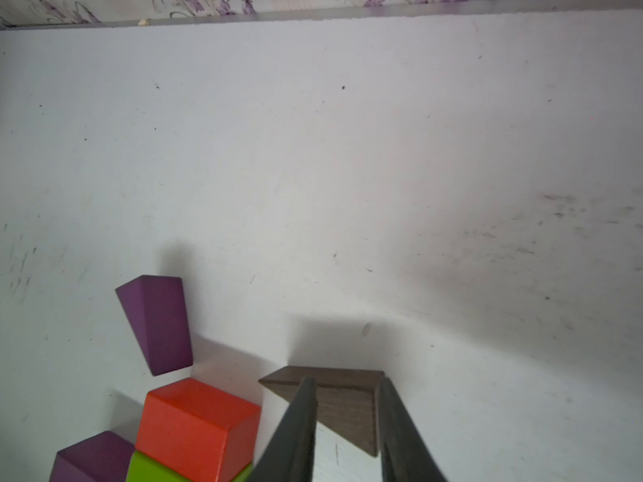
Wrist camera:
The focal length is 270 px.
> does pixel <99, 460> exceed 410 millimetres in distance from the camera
No.
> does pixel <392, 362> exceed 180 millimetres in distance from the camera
No.
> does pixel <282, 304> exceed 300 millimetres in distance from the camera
No.
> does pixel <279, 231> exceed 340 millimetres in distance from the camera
No.
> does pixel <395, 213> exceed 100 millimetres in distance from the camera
Yes.
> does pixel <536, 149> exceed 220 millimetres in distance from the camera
No.
